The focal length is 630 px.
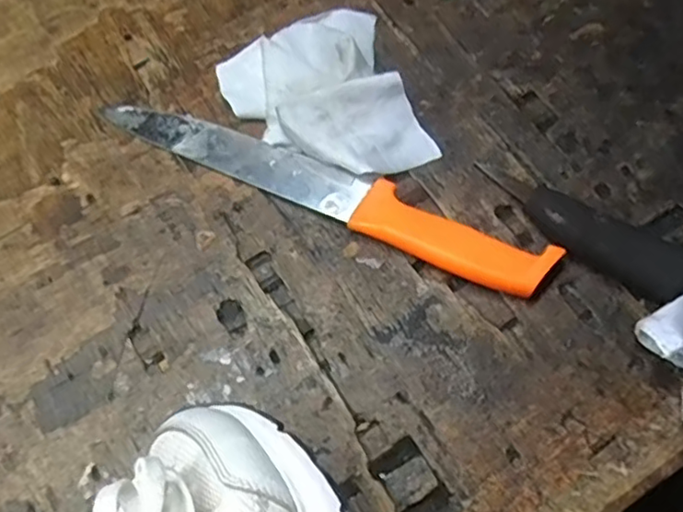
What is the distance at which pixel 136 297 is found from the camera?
0.36m

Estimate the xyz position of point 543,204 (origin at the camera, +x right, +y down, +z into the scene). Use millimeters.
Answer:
(117, -30, 365)

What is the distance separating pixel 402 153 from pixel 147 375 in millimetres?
199

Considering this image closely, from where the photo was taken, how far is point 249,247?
375 millimetres

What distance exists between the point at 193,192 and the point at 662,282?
0.907ft

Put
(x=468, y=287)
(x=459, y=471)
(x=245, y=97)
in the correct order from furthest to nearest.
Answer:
(x=245, y=97) > (x=468, y=287) > (x=459, y=471)

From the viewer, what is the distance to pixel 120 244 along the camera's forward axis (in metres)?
0.38

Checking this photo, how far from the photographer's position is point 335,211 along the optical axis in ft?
1.23

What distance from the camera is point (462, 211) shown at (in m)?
0.38

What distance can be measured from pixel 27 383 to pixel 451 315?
9.33 inches

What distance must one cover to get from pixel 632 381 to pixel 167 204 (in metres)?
0.29

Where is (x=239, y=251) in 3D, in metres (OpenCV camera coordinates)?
(-0.060, -0.002, 0.374)

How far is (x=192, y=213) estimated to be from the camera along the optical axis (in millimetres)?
382

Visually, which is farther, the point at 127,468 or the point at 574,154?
the point at 574,154

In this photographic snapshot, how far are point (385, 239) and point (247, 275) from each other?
0.273 feet

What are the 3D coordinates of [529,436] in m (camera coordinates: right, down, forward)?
(0.099, 0.095, 0.330)

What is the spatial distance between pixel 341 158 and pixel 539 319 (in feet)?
0.48

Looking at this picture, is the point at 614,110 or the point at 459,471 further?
the point at 614,110

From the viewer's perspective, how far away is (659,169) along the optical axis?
1.267ft

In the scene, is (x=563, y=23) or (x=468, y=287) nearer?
(x=468, y=287)

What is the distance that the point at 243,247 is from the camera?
1.229 feet

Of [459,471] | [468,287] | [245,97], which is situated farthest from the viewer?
[245,97]

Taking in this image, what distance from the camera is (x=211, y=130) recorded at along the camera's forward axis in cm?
40.1
